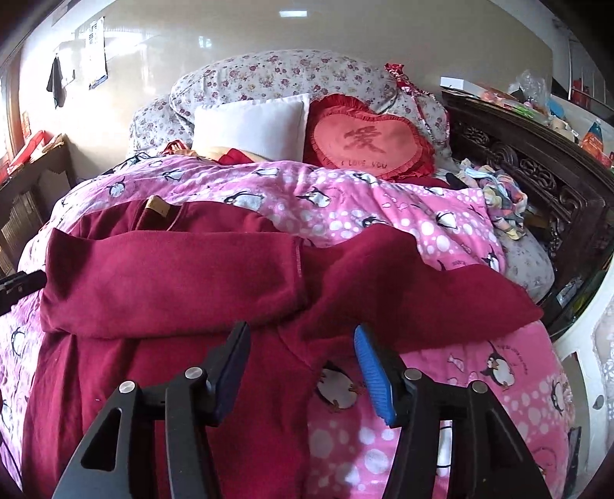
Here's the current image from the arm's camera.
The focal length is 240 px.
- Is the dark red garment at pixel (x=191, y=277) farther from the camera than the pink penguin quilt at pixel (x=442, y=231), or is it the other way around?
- the pink penguin quilt
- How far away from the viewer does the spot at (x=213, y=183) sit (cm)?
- 39.8 centimeters
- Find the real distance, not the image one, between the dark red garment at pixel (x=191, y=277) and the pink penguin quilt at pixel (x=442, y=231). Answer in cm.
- 31.8 centimeters
